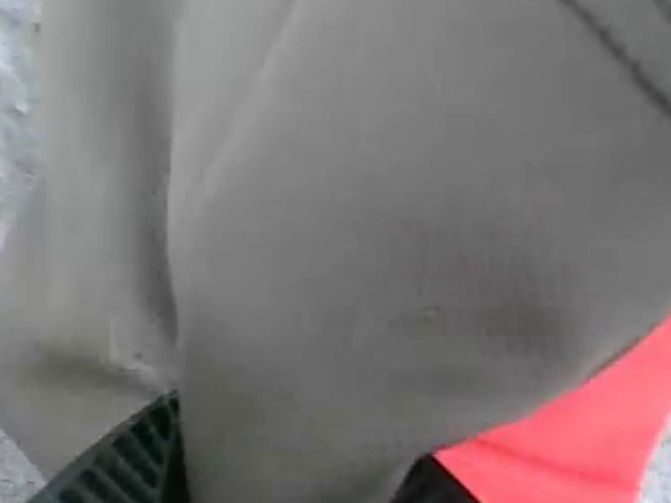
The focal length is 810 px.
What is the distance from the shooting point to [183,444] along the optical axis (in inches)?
4.61

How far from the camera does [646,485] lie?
264 millimetres

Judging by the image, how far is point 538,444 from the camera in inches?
8.48

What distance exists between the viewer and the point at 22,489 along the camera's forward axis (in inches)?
9.59

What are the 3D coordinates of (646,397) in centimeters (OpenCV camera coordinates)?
(8.1, 3.8, 21.2)

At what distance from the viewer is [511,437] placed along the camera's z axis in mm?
215

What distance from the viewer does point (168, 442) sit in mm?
113

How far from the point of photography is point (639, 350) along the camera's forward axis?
0.21 m

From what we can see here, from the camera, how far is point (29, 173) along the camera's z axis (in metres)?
0.21

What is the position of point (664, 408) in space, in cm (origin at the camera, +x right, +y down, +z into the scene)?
(8.6, 4.1, 21.3)

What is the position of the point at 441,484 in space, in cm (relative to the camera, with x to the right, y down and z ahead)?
(1.4, 3.1, 10.6)

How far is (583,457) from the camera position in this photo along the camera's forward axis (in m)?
0.22
